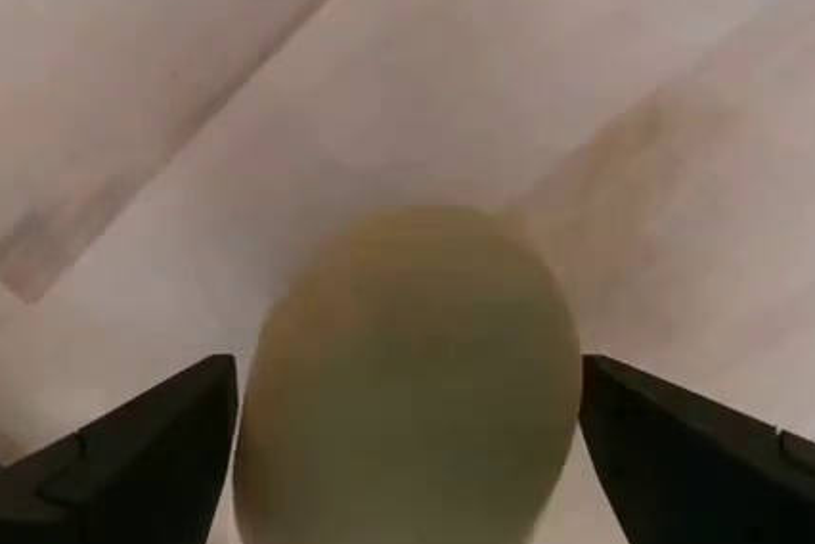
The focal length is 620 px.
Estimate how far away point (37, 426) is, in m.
0.143
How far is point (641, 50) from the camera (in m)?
0.096
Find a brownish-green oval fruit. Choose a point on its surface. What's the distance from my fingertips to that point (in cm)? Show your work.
Where the fingertips would meet: at (412, 389), depth ≈ 11.0 cm
Brownish-green oval fruit: at (408, 399), depth ≈ 9.0 cm
Ahead = object depth − fingertip depth = 9.0 − 11.0 = -2.0 cm
Right of the fingertips ≈ -0.2 cm
Down from the fingertips ≈ -0.2 cm
Straight-line distance = √(ahead² + right² + down²) = √((-2.0)² + (-0.2)² + (-0.2)²) = 2.0 cm
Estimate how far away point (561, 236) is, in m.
0.110
